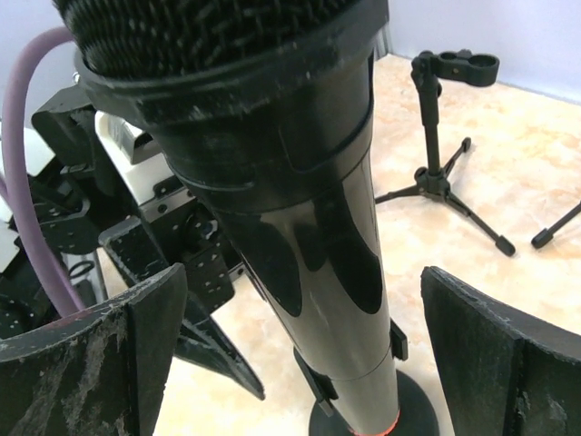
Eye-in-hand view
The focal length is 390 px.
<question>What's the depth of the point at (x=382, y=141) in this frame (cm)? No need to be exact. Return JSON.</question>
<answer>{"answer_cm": 63}</answer>
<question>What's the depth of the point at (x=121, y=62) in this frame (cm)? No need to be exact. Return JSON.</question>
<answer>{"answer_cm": 8}</answer>
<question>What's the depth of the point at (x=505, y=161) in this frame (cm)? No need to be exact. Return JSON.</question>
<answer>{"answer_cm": 51}</answer>
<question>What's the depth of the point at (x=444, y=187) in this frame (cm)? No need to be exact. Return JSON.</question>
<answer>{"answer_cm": 46}</answer>
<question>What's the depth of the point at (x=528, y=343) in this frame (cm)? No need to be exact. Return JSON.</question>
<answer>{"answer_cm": 8}</answer>
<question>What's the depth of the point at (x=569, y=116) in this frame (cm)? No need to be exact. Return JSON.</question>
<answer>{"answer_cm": 53}</answer>
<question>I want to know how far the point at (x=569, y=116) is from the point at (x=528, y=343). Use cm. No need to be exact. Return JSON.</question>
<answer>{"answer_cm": 60}</answer>
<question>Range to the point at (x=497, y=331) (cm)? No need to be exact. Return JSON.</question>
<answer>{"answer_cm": 9}</answer>
